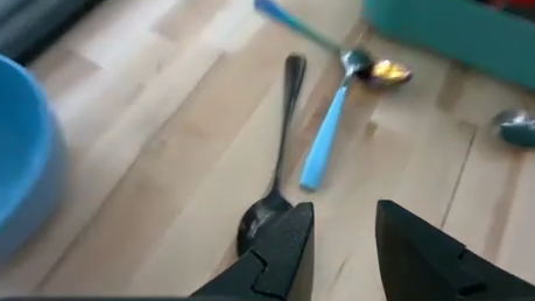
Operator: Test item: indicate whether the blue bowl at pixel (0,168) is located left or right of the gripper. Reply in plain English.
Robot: From the hand's current position, the blue bowl at pixel (0,168) is to the left.
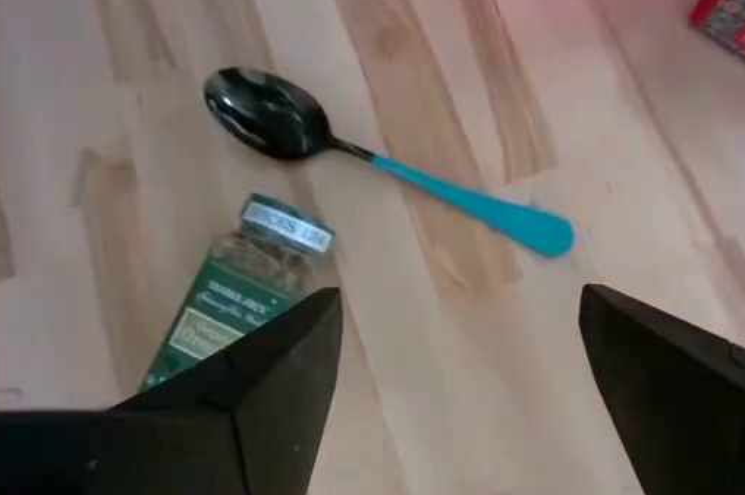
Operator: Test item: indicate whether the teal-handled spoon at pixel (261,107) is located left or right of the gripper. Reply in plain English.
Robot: From the hand's current position, the teal-handled spoon at pixel (261,107) is to the left.
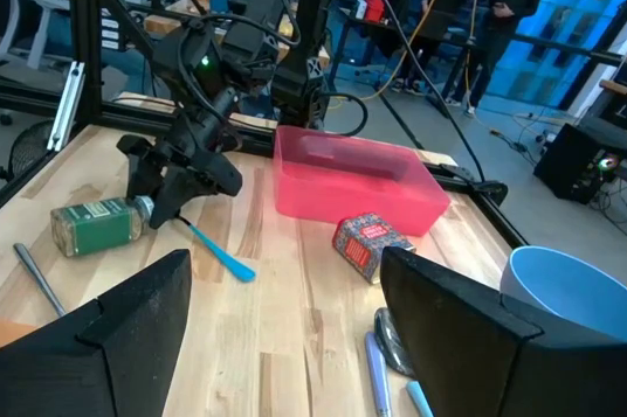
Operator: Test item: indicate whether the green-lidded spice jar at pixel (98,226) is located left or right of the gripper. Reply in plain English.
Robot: From the hand's current position, the green-lidded spice jar at pixel (98,226) is to the left.
